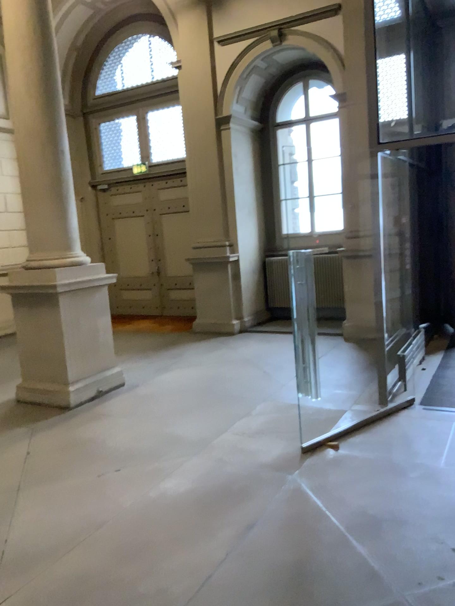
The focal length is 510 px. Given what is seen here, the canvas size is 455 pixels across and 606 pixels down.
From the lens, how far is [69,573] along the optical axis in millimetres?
2654

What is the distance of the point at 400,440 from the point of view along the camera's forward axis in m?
3.94

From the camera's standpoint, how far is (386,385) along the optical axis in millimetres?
4645

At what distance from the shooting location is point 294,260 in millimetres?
3771

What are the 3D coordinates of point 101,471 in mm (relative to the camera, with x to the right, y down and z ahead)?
(-941, 1265, 3783)

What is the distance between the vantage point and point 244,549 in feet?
9.02

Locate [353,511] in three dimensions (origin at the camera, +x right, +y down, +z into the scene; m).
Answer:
(0.74, 1.25, 3.03)

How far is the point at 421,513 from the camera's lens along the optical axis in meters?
2.95

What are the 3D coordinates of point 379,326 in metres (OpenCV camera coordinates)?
(1.38, 0.23, 4.66)

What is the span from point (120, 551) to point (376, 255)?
3172mm

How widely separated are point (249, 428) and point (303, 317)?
1216 millimetres

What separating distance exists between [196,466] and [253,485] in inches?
20.5

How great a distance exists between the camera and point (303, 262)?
12.4 ft

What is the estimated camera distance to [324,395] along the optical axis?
492 cm

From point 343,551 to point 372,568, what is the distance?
7.2 inches

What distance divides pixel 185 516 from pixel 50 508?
91 cm

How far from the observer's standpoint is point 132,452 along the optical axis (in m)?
4.08
